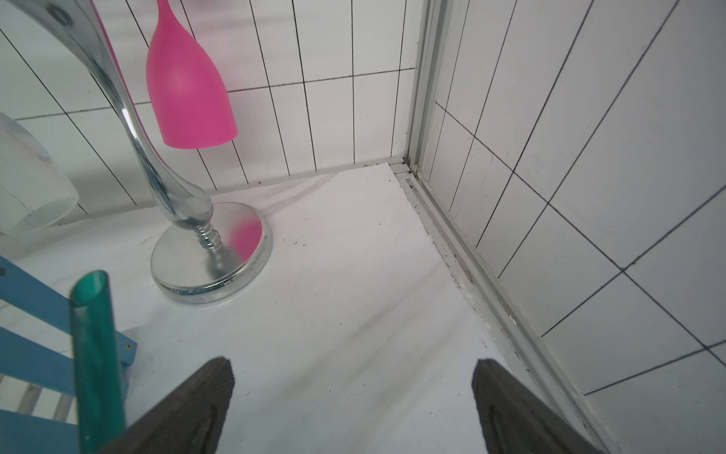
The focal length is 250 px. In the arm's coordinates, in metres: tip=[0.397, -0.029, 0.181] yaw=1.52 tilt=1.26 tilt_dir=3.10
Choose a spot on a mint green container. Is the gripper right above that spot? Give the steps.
Mint green container: at (102, 420)
Spot straight below the gripper: (361, 446)
Offset right in the image ~ -0.110 m
Offset up in the image ~ -0.011 m (as if seen from straight overhead; perspective puts the point's pixel above the landing spot)
Image right, in the arm's axes = (cos(yaw), sin(yaw)) = (cos(1.52), sin(1.52)) = (0.051, 0.999)
Image up, in the arm's axes = (-sin(yaw), cos(yaw)) = (-0.999, 0.051)
Move = offset right * image right + offset up * image up = -0.110 * (0.051, 0.999) + (-0.011) * (-0.999, 0.051) = (0.005, -0.110) m
Target = tip + move = (0.397, -0.029) + (0.005, -0.110) = (0.402, -0.139) m
Length of the move = sqrt(0.005**2 + (-0.110)**2) = 0.110 m
Lined up (within 0.02 m)? 0.110 >= 0.02, so no
